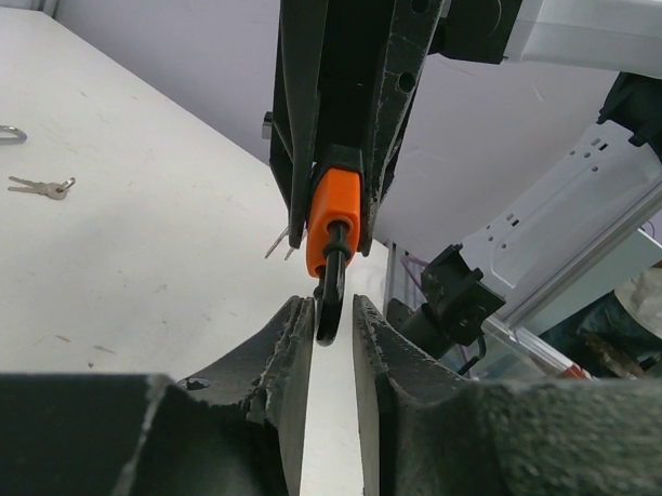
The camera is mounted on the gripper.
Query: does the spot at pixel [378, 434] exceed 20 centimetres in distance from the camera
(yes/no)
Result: no
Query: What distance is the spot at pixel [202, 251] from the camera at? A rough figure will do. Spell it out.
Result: forty-six centimetres
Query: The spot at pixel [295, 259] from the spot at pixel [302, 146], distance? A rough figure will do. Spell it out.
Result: thirty-eight centimetres
